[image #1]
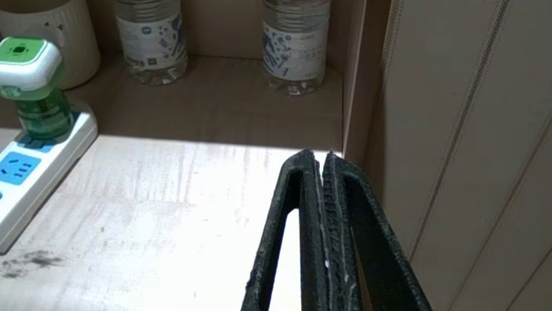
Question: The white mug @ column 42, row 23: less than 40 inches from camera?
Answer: yes

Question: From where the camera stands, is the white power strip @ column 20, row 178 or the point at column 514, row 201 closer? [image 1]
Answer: the white power strip @ column 20, row 178

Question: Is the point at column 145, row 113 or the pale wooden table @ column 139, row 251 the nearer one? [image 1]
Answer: the pale wooden table @ column 139, row 251

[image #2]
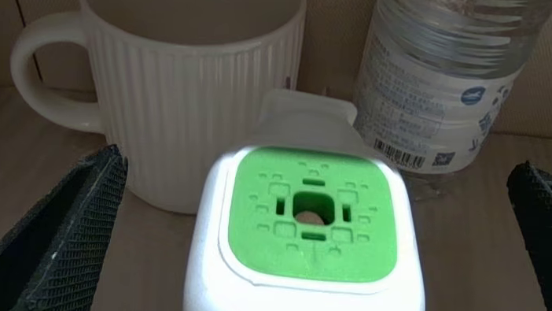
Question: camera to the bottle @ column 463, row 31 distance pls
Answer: 7.8 inches

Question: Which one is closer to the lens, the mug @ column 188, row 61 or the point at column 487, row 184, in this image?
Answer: the mug @ column 188, row 61

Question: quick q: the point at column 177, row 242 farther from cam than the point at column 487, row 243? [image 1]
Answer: no

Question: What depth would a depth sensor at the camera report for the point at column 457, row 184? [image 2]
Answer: 11.2 inches

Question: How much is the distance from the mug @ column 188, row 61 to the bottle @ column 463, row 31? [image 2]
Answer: 4.2 inches

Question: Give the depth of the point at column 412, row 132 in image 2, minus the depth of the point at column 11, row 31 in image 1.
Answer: -10.0 inches

